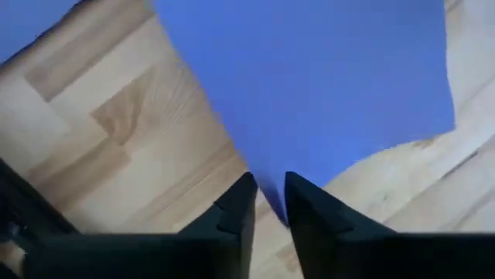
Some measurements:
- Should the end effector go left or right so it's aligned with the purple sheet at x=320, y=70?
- Right
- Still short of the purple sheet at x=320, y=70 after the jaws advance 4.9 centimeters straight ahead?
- Yes
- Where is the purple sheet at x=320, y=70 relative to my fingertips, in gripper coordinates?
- Right: 4.5 centimeters, up: 4.1 centimeters, forward: 10.6 centimeters
